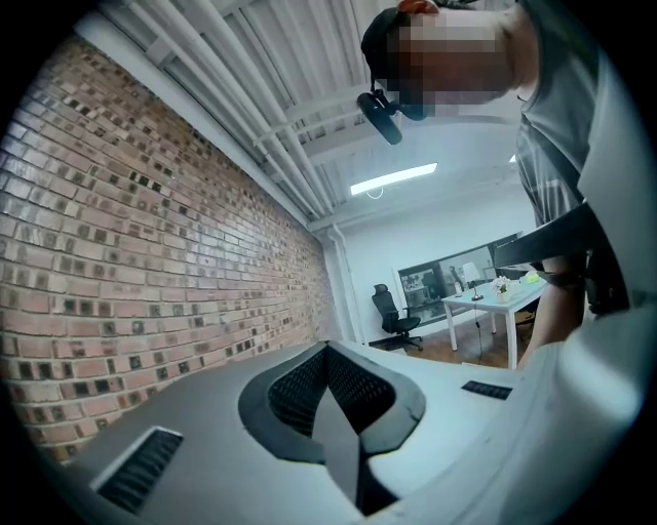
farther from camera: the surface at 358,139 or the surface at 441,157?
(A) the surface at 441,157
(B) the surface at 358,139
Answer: A
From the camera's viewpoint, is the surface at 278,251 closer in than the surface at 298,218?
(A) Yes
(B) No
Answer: A
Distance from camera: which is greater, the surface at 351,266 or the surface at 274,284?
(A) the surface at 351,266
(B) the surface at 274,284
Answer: A
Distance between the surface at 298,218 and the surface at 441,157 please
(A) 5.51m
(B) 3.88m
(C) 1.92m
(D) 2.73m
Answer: D
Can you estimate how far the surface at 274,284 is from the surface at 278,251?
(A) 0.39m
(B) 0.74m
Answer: A
